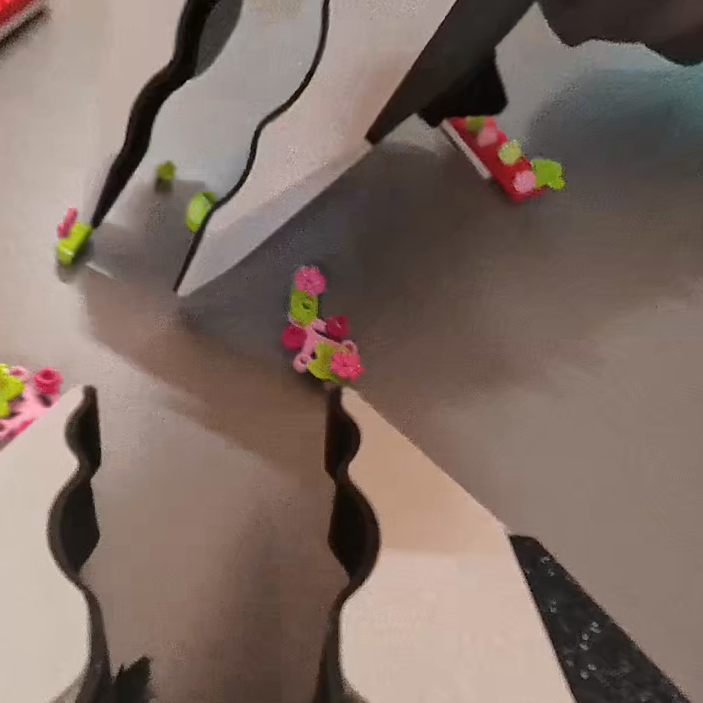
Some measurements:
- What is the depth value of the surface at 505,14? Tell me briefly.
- Estimated at 16.5 centimetres.
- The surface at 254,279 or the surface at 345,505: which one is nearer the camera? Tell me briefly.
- The surface at 345,505 is the nearer one.
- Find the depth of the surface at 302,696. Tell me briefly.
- That's 14.7 centimetres.
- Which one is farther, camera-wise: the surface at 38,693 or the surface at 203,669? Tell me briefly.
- Looks like the surface at 203,669.
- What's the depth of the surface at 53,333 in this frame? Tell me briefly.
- Maybe 17.6 centimetres.
